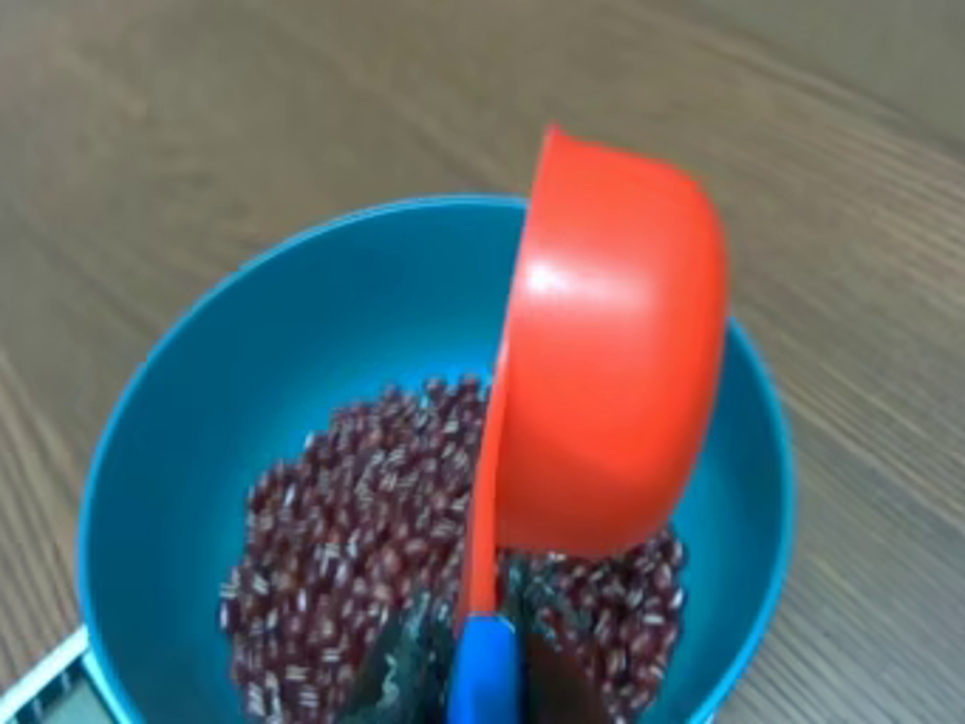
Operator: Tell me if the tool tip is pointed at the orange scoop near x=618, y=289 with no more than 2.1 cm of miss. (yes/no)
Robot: No.
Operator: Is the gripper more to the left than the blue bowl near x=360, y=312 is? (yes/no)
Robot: No.
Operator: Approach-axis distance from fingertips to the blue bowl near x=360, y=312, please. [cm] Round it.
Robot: 19 cm.
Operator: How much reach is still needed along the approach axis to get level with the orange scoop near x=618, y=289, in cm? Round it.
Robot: 3 cm.
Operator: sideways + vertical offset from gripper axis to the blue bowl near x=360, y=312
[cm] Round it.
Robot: Left 4 cm, down 4 cm.
